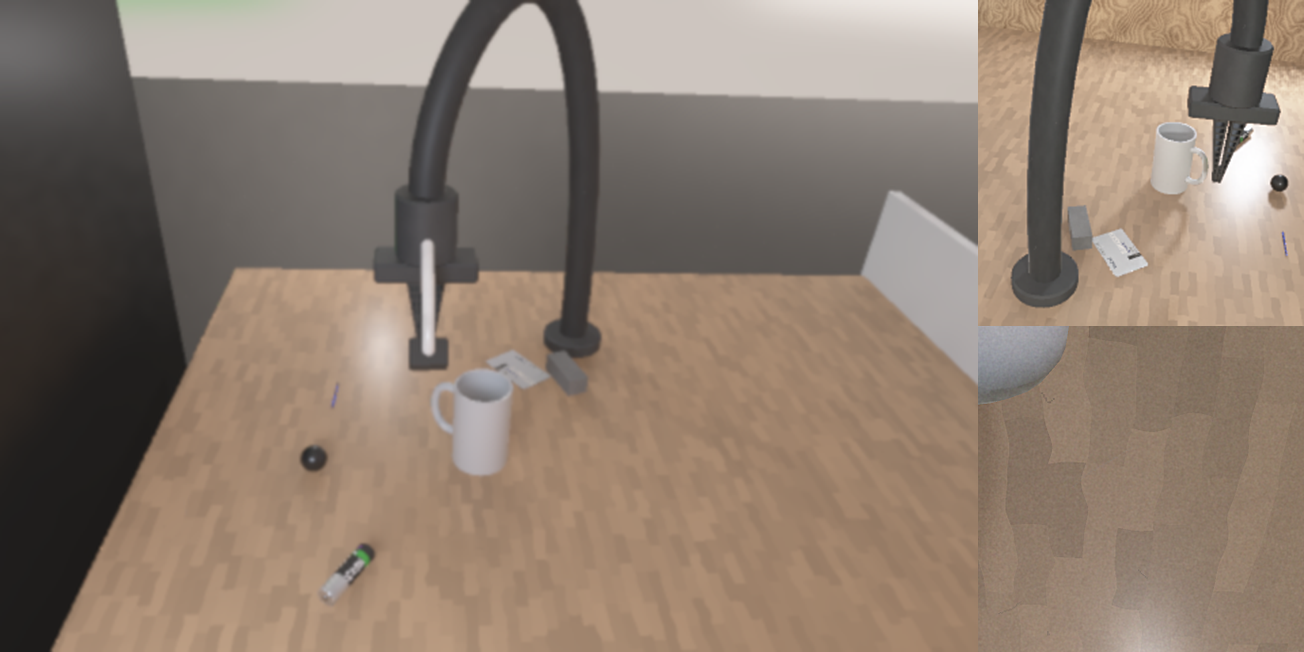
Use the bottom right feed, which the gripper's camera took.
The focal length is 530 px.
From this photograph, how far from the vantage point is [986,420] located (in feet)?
0.529

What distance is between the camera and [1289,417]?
168mm

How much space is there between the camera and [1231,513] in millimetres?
190

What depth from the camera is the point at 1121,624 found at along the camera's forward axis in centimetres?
22.3

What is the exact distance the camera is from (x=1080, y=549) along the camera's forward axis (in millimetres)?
196

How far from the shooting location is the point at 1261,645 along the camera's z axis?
0.775 ft

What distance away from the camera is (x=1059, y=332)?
3.14 inches

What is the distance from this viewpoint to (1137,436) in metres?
0.168
